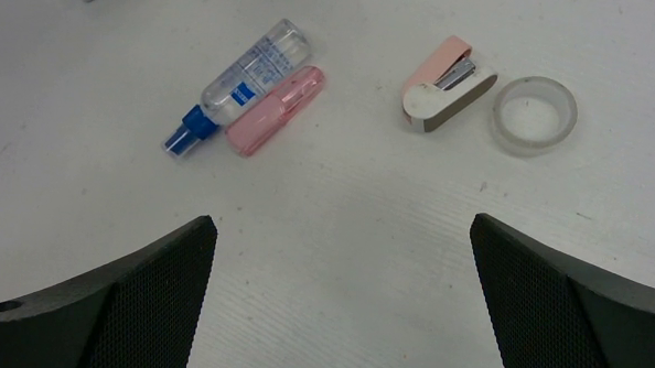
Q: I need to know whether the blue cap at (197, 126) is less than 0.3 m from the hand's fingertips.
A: Yes.
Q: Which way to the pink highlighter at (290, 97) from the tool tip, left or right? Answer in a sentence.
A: Relative to the gripper, the pink highlighter at (290, 97) is on the left.
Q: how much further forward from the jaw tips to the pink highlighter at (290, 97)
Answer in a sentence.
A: Along the gripper's pointing direction, the pink highlighter at (290, 97) lies ahead of the fingertips by 15.8 cm.
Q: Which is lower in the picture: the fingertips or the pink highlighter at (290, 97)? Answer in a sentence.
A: The fingertips are lower in the picture.
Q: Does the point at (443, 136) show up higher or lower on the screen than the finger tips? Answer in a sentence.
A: The point at (443, 136) is higher in the picture.
